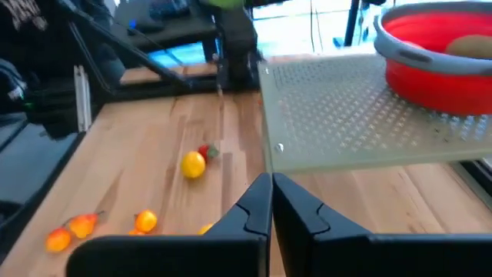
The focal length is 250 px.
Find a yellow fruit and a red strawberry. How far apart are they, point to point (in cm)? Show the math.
Yellow fruit: pixel (194, 161), depth ≈ 42.5 cm
Red strawberry: pixel (207, 149), depth ≈ 45.7 cm
Difference across the image ≈ 2.6 cm
Depth difference = 45.7 - 42.5 = 3.2 cm
Straight-line distance = sqrt(difference across the image^2 + depth difference^2) = sqrt(2.6^2 + 3.2^2) = 4.1 cm
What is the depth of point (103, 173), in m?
0.467
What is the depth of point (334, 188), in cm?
40.3
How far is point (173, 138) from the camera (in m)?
0.525
